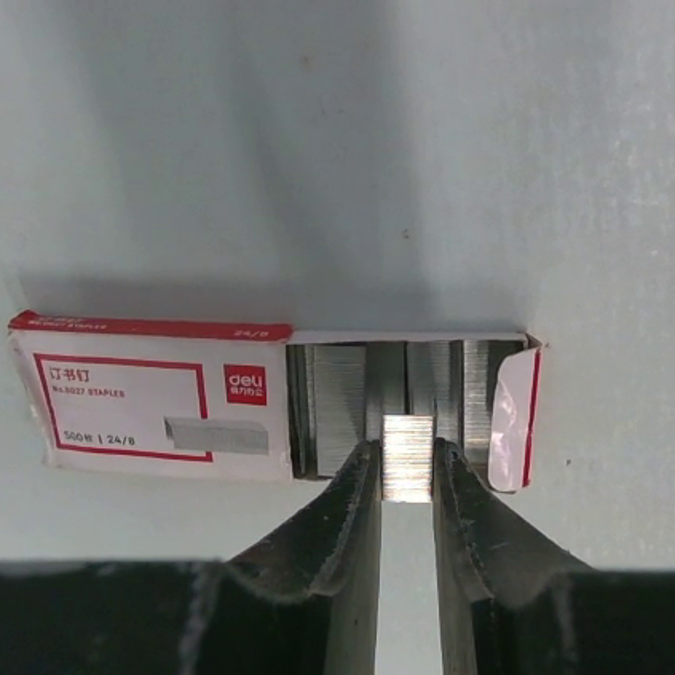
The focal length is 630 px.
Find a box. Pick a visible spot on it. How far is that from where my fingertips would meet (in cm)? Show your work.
Where the fingertips would meet: pixel (409, 458), depth ~ 14.9 cm
Box: pixel (200, 399), depth ~ 15.2 cm
Forward = object depth - fingertip depth = 15.2 - 14.9 = 0.3 cm
Right of the fingertips ~ -5.1 cm
Down from the fingertips ~ -1.4 cm
Total distance = sqrt(forward**2 + right**2 + down**2) = sqrt(0.3**2 + (-5.1)**2 + (-1.4)**2) = 5.3 cm
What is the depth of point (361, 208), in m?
0.140
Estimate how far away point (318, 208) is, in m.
0.141
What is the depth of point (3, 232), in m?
0.150
